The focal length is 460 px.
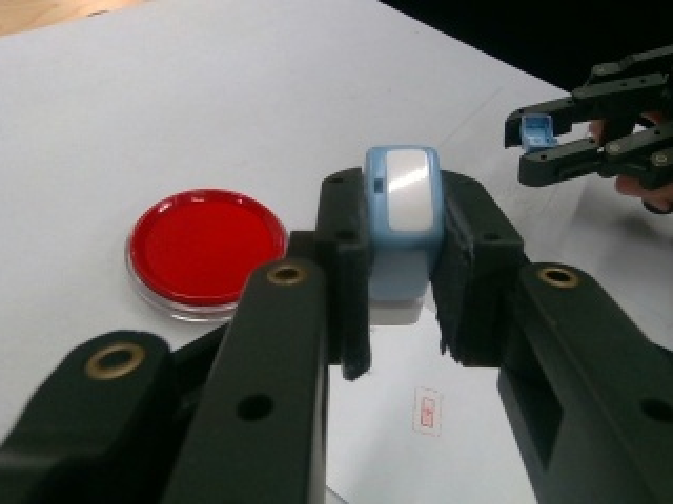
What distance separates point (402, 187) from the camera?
100 mm

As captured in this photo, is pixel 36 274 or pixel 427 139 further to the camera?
pixel 427 139

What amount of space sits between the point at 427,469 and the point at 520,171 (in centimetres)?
16.1

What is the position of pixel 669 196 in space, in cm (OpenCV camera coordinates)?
(19.5, -3.3, 25.3)

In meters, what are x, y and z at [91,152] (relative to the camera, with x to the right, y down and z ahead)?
(-0.145, -0.060, 0.281)

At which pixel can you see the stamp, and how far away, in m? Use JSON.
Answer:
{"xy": [402, 229], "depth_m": 0.097}

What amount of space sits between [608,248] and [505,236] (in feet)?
0.91

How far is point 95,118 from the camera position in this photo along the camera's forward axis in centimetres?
30.1

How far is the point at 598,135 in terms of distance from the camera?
279 millimetres

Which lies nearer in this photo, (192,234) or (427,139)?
(192,234)

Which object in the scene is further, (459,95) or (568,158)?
(459,95)

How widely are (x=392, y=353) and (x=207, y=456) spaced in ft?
0.61

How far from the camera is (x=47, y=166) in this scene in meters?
0.27

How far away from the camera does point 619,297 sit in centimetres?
27.9

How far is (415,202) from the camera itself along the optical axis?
0.323ft

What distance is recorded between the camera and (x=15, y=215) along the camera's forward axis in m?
0.24

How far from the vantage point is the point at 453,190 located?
10.2cm

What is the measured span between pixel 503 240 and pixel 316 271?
0.03 meters
